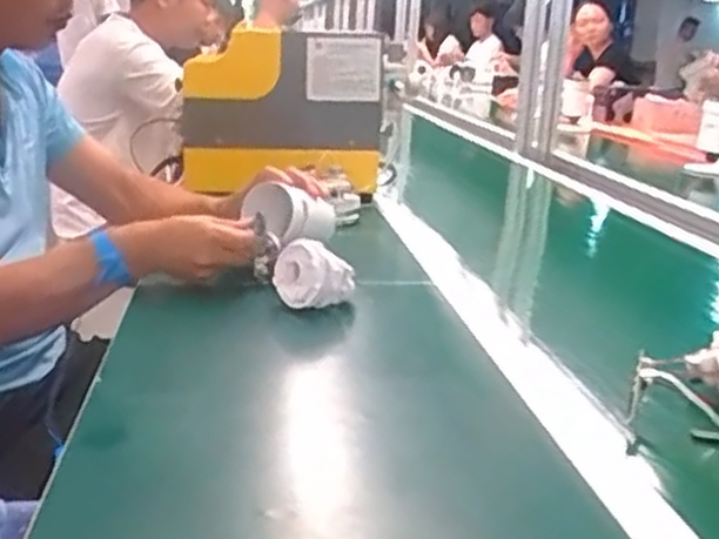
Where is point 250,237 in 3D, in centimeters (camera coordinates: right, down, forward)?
(-12.2, -3.5, 96.3)

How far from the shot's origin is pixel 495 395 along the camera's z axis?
69.0cm

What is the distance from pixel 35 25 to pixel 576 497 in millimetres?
757

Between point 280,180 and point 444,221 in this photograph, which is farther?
point 444,221

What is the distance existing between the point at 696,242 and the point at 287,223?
0.657 m

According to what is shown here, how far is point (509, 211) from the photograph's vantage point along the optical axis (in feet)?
7.585

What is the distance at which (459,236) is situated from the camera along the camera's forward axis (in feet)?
7.471

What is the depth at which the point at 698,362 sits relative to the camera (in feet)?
2.300

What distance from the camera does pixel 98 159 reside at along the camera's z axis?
118.3 centimetres

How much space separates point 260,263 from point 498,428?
0.418 meters

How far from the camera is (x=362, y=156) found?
1.437 meters

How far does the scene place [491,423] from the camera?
2.157ft

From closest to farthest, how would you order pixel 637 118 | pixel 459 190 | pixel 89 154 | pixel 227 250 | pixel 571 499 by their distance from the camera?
pixel 571 499 → pixel 227 250 → pixel 89 154 → pixel 459 190 → pixel 637 118

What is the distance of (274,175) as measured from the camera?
39.95 inches

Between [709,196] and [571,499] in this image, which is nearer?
[571,499]

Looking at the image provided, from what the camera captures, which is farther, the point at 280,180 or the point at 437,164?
the point at 437,164

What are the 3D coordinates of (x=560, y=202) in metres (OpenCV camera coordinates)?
(0.477, -0.159, 2.084)

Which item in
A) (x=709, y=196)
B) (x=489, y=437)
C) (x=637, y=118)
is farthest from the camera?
(x=637, y=118)

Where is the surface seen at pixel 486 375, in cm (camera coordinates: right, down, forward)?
(10.6, 8.9, 73.0)

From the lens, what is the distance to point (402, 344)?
2.681ft

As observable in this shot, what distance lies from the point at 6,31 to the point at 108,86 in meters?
0.996

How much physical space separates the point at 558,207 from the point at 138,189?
1.195 metres

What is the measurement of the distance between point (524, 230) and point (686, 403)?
1.607 meters
